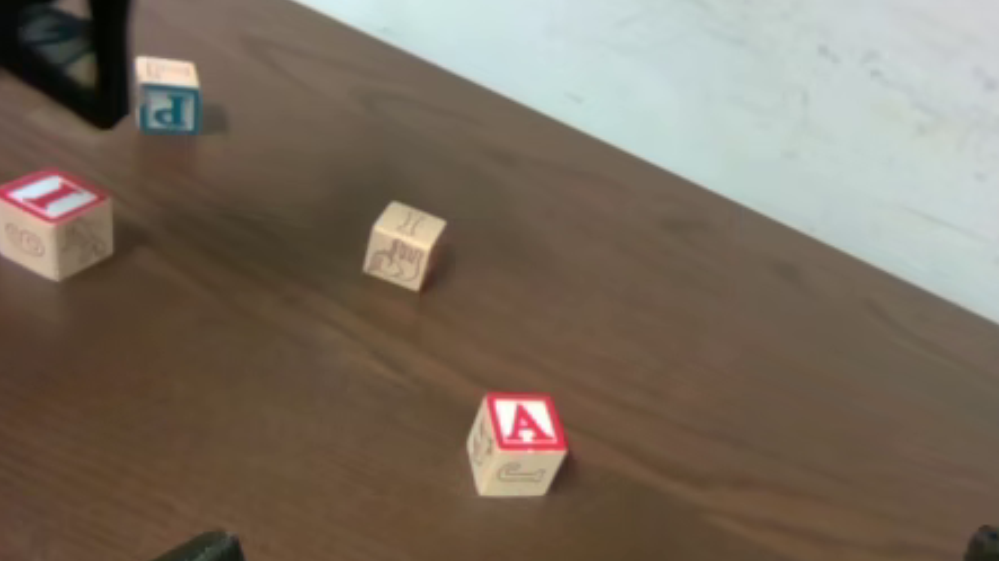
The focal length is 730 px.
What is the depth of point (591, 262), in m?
0.46
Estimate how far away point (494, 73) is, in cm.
61.1
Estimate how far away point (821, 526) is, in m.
0.35
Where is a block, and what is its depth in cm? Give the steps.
Pixel: (50, 210)
Opposite edges: (50, 172), (50, 278)
Size in the image = 278 − 172 = 106 px
Real size ≈ 4.5 cm
Depth = focal length × real size / size in the image = 730 × 4.5 / 106 = 31.0 cm
